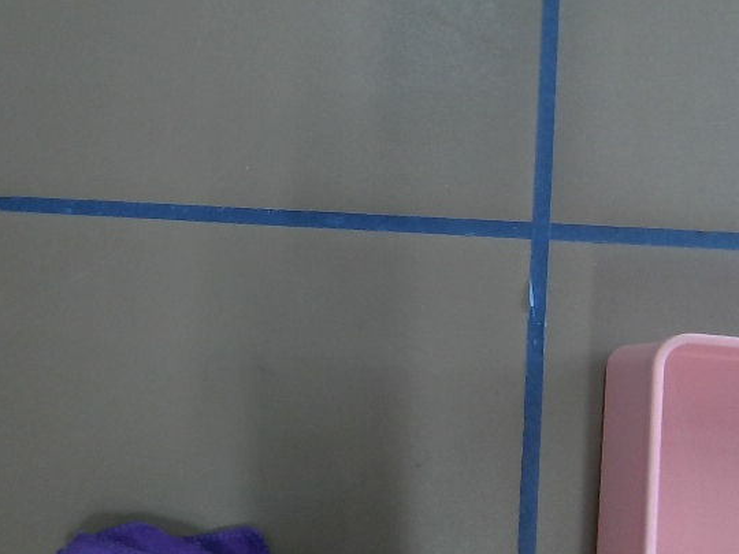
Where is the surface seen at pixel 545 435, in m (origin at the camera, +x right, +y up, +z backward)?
(0.099, -0.089, -0.360)

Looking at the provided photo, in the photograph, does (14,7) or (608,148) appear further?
(14,7)

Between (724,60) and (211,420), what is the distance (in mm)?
366

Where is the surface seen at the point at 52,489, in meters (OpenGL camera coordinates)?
(-0.192, -0.129, -0.386)

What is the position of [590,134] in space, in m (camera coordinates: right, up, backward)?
(0.128, 0.083, -0.366)

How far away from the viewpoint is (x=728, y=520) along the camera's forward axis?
0.345m

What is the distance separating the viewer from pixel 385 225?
0.375 m

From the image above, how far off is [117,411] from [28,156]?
171 millimetres

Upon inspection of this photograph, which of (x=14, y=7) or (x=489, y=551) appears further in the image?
(x=14, y=7)

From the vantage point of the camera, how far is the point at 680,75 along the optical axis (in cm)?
36.3

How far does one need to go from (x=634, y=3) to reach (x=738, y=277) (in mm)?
169

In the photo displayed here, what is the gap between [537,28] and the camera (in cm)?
37.2

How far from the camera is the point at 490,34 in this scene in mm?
375

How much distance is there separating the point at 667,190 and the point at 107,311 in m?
0.339

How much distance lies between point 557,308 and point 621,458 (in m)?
0.091

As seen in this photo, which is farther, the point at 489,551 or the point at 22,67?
the point at 22,67

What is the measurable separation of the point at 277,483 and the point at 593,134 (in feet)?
0.901

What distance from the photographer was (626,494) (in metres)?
0.294

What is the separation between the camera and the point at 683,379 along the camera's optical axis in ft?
1.153

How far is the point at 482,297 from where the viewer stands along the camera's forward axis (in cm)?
36.7

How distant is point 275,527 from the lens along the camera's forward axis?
0.372m
